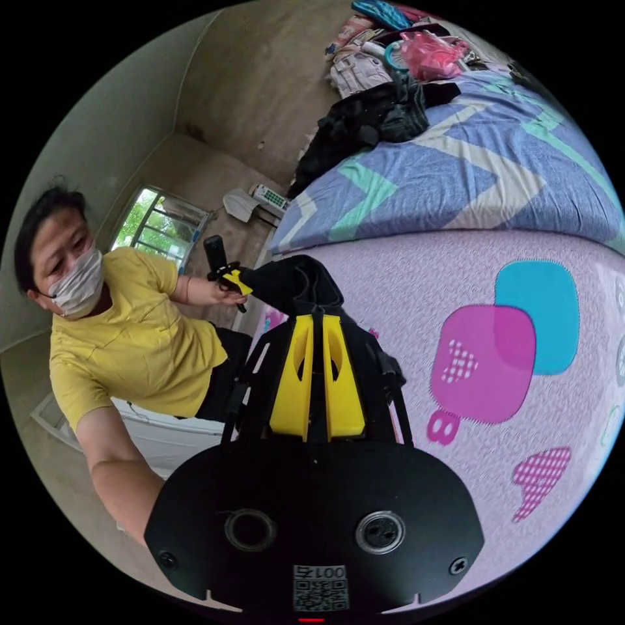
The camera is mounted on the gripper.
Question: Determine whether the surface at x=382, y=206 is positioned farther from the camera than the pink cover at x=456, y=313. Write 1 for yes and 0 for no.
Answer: 1

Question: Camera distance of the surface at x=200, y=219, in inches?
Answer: The camera is 93.7 inches from the surface at x=200, y=219.

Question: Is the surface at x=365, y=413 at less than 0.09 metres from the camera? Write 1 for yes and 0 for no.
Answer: 1

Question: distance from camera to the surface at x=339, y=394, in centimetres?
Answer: It's 7.0 centimetres away.

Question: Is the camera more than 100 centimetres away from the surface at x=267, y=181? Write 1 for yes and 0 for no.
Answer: 1

